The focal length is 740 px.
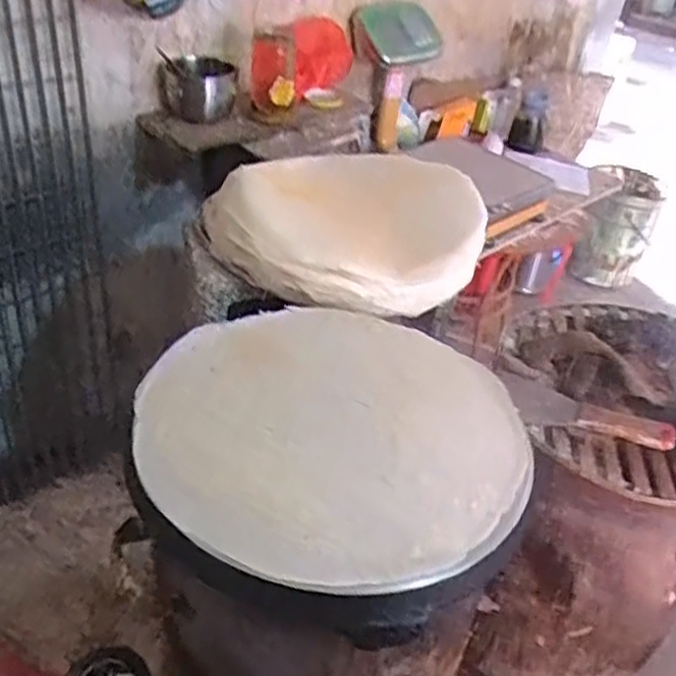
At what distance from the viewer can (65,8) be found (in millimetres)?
1410

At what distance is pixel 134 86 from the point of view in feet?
5.354

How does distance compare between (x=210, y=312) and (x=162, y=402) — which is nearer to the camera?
(x=162, y=402)

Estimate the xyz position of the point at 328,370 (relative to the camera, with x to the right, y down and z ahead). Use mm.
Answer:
(-10, 34, 760)

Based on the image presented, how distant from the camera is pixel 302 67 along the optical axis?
1839 millimetres

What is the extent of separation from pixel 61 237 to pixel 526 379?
43.81 inches

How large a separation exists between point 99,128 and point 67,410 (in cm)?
68.7

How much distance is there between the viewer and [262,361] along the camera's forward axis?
777 millimetres

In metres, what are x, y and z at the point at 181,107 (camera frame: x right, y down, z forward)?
(-0.344, -0.506, 1.622)

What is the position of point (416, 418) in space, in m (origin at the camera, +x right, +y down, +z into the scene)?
(0.079, 0.081, 0.741)

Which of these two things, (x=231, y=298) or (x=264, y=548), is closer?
(x=264, y=548)

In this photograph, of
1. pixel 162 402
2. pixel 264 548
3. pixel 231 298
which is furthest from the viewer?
pixel 231 298

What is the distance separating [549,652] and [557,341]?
1.502 ft

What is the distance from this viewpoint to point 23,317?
64.76 inches

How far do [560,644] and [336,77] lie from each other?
1556 millimetres

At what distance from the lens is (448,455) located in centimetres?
70.9

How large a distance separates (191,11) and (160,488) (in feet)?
4.344

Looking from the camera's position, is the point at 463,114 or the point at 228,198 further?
the point at 463,114

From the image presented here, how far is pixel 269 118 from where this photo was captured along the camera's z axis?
1618 millimetres

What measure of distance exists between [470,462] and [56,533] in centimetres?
133.3

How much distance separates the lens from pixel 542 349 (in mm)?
1055

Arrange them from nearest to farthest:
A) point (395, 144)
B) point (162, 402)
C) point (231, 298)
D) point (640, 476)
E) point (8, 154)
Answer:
point (162, 402) < point (640, 476) < point (231, 298) < point (8, 154) < point (395, 144)

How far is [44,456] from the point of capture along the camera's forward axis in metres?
1.825
